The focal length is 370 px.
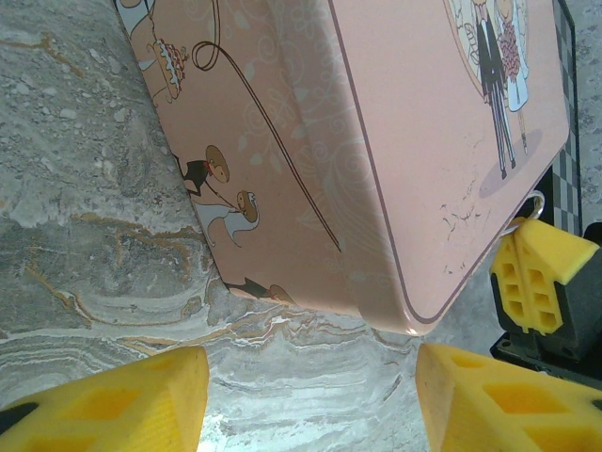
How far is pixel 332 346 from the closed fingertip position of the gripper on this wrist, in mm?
112

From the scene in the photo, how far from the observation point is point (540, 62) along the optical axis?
206mm

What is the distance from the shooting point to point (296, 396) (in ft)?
0.591

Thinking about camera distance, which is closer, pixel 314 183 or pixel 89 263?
pixel 314 183

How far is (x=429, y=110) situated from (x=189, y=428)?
10.3 cm

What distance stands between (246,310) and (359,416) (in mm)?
109

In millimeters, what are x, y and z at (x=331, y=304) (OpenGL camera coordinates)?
(8, -24, -112)

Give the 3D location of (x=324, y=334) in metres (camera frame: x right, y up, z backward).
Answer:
(0.010, -0.057, -0.196)

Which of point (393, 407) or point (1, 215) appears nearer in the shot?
point (1, 215)

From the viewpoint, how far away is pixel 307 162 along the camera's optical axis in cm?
9.5

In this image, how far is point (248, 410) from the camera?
0.525ft

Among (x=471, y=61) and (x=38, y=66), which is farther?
(x=471, y=61)

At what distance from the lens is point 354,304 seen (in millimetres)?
105

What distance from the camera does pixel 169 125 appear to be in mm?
132

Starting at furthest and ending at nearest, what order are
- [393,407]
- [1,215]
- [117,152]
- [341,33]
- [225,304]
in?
1. [393,407]
2. [225,304]
3. [117,152]
4. [1,215]
5. [341,33]

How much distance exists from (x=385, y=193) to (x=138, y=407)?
6.7 centimetres

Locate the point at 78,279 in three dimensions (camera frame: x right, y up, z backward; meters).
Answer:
(-0.072, -0.017, -0.116)

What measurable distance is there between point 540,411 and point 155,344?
0.118 m

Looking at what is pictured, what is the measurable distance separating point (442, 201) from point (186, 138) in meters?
0.087

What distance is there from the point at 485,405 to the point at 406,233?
0.145 feet

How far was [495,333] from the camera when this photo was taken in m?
0.382

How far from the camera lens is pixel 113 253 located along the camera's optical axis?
12.3cm

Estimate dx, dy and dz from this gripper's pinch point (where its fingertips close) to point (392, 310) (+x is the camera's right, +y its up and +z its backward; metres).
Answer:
(0.021, 0.014, -0.001)

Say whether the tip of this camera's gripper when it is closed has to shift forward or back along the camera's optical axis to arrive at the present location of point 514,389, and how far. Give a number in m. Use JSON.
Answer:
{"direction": "back", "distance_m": 0.024}

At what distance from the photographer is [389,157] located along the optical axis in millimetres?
91

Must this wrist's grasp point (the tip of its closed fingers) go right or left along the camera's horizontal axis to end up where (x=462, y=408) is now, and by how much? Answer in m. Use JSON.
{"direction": "right", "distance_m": 0.027}

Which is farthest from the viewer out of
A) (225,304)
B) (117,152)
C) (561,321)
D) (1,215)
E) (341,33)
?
(561,321)
